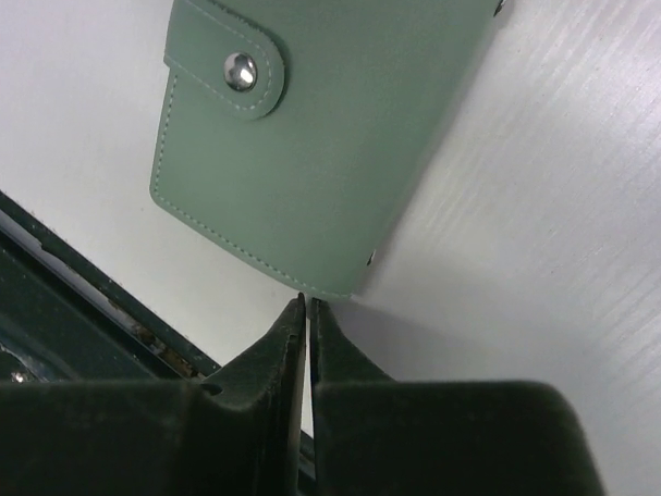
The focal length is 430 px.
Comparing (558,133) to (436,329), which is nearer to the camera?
(558,133)

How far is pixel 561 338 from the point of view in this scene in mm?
123

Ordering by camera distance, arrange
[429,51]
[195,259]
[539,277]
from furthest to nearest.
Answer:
[195,259], [539,277], [429,51]

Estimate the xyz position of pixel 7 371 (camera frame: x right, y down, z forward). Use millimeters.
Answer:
(-195, 75, 252)

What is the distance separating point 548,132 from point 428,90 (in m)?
0.033

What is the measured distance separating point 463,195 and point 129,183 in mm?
127

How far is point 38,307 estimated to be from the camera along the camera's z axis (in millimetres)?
222

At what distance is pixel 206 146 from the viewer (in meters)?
0.125

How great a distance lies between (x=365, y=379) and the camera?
0.266ft

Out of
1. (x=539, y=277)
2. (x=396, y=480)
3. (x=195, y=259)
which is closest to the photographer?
(x=396, y=480)

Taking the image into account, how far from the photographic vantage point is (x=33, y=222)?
0.667ft

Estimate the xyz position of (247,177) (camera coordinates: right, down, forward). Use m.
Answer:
(-0.024, -0.020, 0.123)

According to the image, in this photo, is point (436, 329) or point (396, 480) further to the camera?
point (436, 329)

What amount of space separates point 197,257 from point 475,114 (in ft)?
0.366

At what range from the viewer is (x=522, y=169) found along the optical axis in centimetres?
11.2

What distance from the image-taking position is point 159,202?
0.460 feet

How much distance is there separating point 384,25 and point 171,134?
6.9 centimetres

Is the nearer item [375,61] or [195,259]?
[375,61]

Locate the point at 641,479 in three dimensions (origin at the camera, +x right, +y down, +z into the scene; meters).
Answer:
(0.093, 0.069, 0.127)

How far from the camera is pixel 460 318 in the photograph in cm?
13.3

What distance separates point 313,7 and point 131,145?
0.095 metres

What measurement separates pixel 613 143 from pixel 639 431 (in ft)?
0.274

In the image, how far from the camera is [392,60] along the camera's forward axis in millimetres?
101
